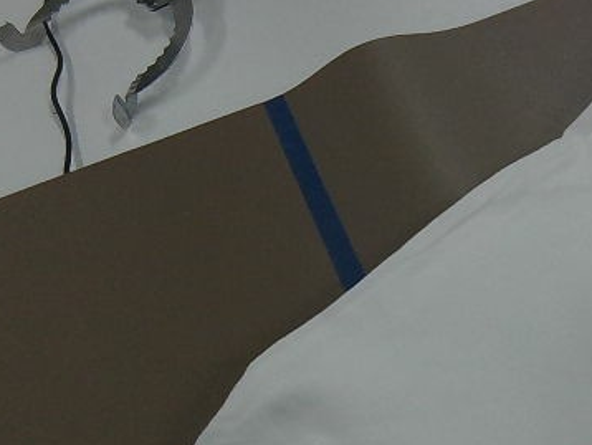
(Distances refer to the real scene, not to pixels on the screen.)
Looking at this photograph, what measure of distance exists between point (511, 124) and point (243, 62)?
25.7 centimetres

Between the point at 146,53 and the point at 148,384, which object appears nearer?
the point at 148,384

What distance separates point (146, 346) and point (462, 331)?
0.405 feet

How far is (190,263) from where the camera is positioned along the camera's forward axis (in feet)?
1.061

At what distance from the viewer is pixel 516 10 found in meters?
0.371

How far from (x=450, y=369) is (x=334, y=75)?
0.160 meters

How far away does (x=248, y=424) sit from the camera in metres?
0.255

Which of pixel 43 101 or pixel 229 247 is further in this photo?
pixel 43 101

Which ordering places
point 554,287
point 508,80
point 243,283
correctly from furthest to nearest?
point 508,80, point 243,283, point 554,287

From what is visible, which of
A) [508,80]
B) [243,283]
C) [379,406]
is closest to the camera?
[379,406]

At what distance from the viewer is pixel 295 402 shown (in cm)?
25.6

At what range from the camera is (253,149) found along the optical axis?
1.155 feet

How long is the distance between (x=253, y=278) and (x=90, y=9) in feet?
1.228

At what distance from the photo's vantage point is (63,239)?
1.133 feet

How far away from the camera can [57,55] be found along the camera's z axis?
583 mm

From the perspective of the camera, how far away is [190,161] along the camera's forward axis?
0.356 m

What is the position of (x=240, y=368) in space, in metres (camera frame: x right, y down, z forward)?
(-0.021, 0.055, 0.291)

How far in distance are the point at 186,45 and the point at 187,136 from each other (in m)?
0.218

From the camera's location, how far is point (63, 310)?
32.4 centimetres

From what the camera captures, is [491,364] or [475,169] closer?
[491,364]

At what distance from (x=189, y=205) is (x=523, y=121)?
150 mm

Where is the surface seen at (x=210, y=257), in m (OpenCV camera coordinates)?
(-0.035, 0.015, 0.323)

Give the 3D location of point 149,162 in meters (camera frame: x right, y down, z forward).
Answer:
(-0.066, -0.027, 0.360)
